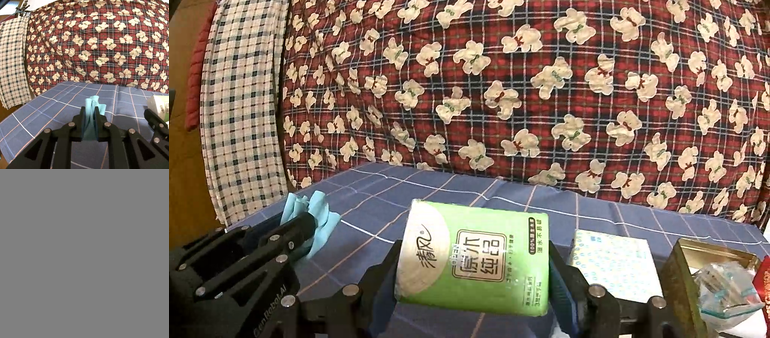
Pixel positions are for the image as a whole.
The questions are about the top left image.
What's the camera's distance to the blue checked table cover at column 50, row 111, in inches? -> approximately 10.0 inches
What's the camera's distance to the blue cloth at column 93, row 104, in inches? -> approximately 4.2 inches
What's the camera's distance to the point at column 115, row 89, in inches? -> approximately 16.5 inches
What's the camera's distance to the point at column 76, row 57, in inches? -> approximately 18.8 inches
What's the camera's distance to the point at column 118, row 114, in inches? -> approximately 9.1 inches
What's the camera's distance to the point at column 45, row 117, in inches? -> approximately 8.8 inches
